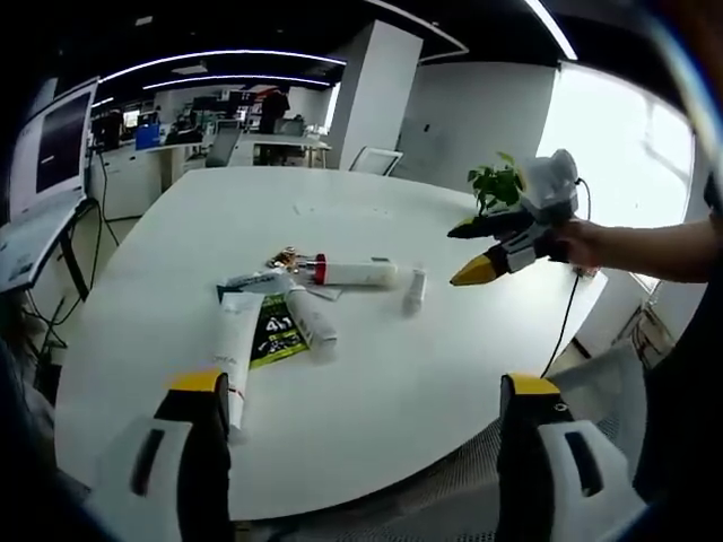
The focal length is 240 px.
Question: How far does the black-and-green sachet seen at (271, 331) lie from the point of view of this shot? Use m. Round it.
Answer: The camera is 0.27 metres from the black-and-green sachet seen at (271, 331).

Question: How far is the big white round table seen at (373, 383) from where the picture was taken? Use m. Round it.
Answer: 0.24 metres or so.

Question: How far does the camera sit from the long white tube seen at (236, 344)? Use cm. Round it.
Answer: Somewhere near 21 centimetres.

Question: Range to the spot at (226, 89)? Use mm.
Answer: Around 3438 millimetres.

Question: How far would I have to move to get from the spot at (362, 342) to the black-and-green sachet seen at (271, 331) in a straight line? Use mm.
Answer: The distance is about 113 millimetres.

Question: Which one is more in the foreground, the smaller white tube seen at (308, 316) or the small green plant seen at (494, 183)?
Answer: That's the smaller white tube.

